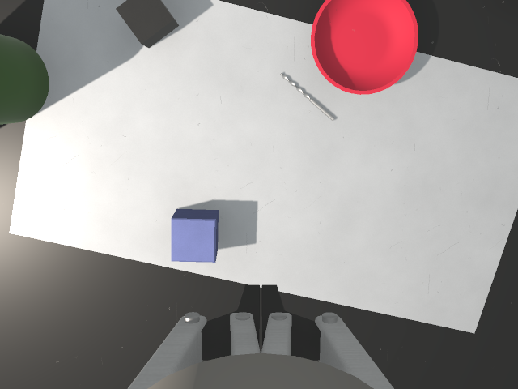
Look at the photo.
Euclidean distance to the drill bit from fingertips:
26.1 cm
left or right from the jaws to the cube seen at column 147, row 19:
left
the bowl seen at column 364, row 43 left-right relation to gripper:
right
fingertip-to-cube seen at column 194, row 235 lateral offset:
5.3 cm to the left
